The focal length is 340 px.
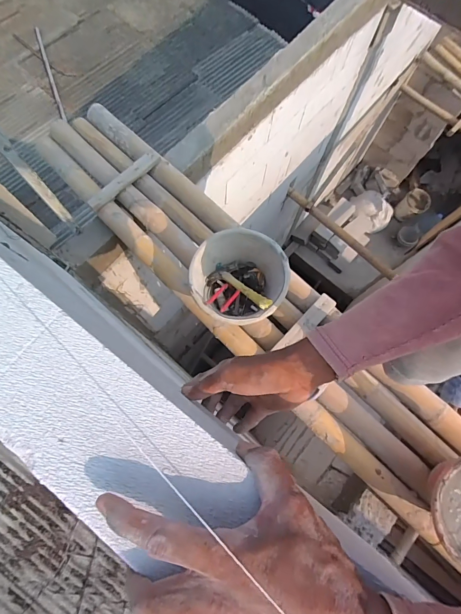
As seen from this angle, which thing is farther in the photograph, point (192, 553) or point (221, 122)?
point (221, 122)

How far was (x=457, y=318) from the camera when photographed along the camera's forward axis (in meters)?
0.31

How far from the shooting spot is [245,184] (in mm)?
1712

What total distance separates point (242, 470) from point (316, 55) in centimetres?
160.9

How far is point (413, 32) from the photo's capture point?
82.29 inches

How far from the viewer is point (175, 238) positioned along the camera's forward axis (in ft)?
3.54

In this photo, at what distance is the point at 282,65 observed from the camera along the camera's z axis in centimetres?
130.3

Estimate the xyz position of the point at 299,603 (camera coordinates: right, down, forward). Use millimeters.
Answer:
(39, 167, 192)

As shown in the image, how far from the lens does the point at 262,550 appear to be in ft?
0.68

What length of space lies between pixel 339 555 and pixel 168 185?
1080 mm

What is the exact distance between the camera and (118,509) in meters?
0.21

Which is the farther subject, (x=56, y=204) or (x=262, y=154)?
(x=262, y=154)

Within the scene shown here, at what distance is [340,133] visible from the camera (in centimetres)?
242.0

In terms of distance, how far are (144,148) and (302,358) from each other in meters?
1.04

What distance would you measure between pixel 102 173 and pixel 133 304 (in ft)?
2.15

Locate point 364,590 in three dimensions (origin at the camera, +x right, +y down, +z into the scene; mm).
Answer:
(79, 166, 200)

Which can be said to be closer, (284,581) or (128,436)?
(284,581)

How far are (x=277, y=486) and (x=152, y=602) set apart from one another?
0.331 ft

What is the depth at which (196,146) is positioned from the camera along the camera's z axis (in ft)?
3.95

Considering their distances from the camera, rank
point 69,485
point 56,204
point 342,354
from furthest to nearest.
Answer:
point 56,204 > point 342,354 > point 69,485

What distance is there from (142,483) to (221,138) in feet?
4.00

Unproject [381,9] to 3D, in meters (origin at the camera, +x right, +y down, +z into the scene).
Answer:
(0.629, -1.245, 1.431)

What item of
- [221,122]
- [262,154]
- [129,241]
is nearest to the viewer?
[129,241]
